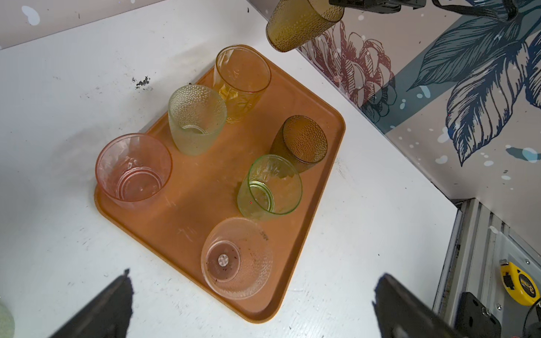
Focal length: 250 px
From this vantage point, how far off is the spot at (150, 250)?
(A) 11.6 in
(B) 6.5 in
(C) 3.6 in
A

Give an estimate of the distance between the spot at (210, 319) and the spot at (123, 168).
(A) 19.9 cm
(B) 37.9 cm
A

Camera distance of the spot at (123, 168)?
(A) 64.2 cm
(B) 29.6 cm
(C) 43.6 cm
B

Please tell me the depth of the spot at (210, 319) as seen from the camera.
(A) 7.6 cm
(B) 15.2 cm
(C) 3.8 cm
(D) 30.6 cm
D

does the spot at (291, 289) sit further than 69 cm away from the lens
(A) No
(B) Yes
A

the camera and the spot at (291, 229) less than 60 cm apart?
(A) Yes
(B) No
A

